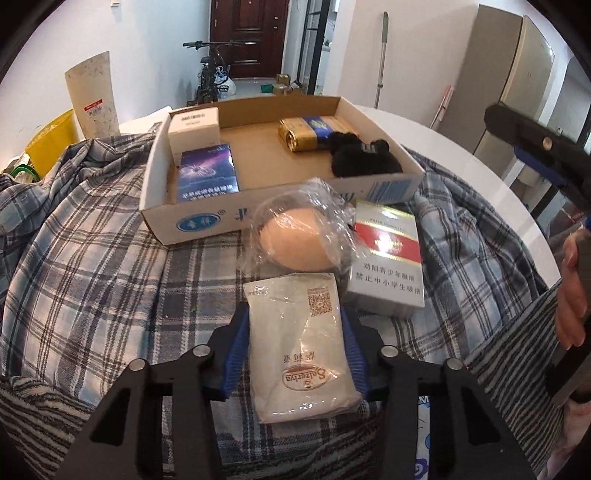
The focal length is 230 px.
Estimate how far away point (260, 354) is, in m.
0.101
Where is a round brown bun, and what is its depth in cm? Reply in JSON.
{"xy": [290, 237], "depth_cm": 12.9}
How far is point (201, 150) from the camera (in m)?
0.195
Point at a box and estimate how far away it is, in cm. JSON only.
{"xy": [384, 284], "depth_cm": 13.4}
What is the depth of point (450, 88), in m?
1.109
